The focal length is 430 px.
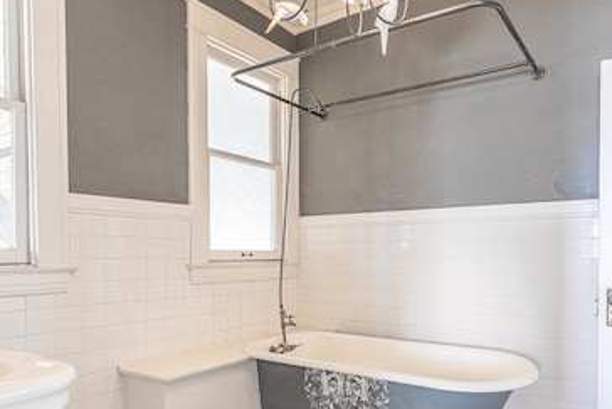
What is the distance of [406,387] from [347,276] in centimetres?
125

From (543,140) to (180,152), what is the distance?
2.12 meters

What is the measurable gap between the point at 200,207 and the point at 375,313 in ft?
4.44

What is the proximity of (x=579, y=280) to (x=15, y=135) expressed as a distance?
2.84 metres

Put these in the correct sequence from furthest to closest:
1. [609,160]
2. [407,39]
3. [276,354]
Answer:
[407,39] > [276,354] > [609,160]

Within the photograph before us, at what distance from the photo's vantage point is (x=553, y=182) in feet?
7.68

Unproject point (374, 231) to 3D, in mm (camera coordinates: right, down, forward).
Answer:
(498, 203, 3042)

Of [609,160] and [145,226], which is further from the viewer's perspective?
[145,226]

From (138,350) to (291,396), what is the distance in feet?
2.82

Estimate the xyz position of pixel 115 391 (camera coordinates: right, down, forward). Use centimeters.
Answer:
(-97, 98, 228)

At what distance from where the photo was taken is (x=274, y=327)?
320 cm

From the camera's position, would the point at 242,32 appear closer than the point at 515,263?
No

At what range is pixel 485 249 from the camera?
2.53 m

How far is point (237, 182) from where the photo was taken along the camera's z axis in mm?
3187

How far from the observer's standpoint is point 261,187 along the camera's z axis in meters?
3.35

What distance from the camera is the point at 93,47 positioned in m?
2.42

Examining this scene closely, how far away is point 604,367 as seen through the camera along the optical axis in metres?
1.93

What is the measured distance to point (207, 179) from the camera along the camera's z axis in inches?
113

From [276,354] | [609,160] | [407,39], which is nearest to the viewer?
[609,160]

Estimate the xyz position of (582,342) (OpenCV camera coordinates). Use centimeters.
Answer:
(152, 75, 212)

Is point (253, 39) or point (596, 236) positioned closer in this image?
point (596, 236)

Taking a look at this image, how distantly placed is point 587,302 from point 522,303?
344 mm

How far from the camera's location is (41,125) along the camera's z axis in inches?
85.9
